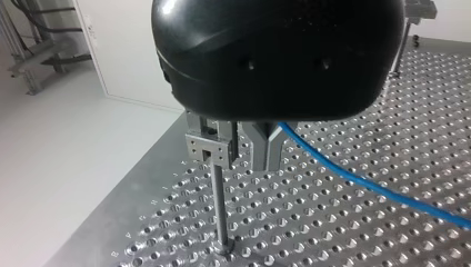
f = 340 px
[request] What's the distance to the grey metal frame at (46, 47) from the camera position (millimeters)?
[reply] 1847 millimetres
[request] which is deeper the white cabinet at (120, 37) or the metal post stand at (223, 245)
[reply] The white cabinet
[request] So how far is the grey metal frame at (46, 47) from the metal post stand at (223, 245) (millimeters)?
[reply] 1967 millimetres
